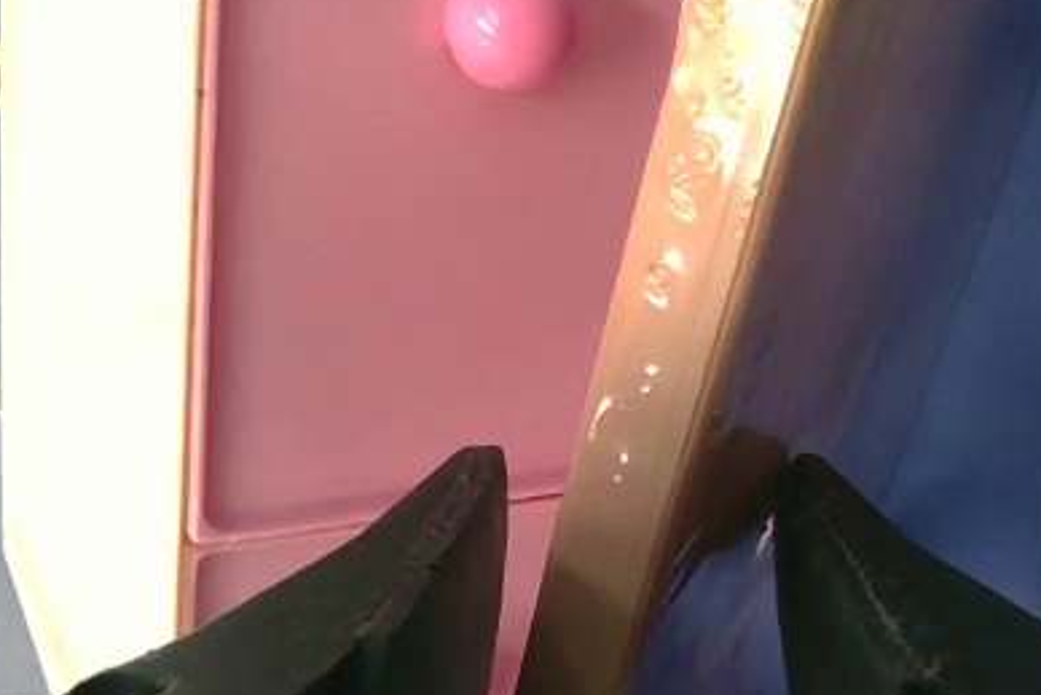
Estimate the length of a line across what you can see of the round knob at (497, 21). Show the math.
Actual span ≈ 1.8 cm
Opposite edges: (444, 21), (572, 21)
Apparent span = 572 − 444 = 128 px
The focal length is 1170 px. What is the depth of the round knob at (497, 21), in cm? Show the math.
Distance from the camera = focal length × actual span ÷ apparent span = 1170 × 1.8 ÷ 128 = 16.5 cm
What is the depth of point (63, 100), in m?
0.214
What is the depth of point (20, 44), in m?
0.254
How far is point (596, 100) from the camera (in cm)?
17.7
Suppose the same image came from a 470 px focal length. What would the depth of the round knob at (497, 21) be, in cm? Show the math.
Distance from the camera = focal length × actual span ÷ apparent span = 470 × 1.8 ÷ 128 = 6.6 cm
